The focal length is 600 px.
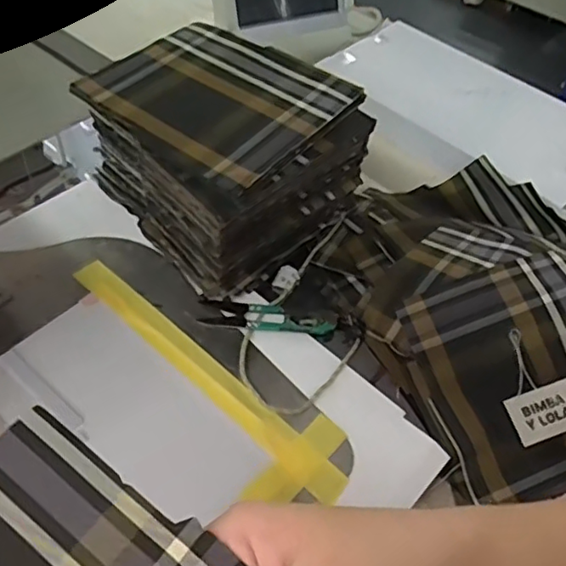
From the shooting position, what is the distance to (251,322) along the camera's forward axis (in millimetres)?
460

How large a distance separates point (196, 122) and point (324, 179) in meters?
0.10

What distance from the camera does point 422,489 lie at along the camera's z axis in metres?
0.40

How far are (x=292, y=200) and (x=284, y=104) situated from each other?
0.231ft

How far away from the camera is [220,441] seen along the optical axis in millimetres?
401

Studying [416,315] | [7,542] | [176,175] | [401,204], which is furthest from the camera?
[401,204]

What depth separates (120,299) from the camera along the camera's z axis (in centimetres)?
46.6

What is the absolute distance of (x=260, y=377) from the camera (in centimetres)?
43.4

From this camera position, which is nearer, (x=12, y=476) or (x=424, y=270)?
(x=12, y=476)

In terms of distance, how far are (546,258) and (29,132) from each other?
1.586ft

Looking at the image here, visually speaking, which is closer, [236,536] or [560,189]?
[236,536]

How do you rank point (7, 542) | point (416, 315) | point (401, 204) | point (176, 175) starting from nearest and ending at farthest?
1. point (7, 542)
2. point (176, 175)
3. point (416, 315)
4. point (401, 204)

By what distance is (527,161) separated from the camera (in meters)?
0.60

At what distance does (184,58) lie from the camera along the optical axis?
47.0 centimetres

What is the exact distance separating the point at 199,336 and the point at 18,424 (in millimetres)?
223

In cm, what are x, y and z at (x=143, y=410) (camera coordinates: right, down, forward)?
(-9.6, 8.8, 41.2)

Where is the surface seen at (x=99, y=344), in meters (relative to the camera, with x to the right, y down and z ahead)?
(-0.136, 0.046, 0.443)

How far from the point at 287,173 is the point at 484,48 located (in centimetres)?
208.8

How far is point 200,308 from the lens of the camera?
467mm

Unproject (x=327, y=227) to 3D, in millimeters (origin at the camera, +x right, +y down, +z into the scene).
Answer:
(38, -48, 516)

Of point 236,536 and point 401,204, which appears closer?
point 236,536

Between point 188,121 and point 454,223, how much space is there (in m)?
0.24

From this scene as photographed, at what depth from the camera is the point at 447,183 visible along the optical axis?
59.3 centimetres
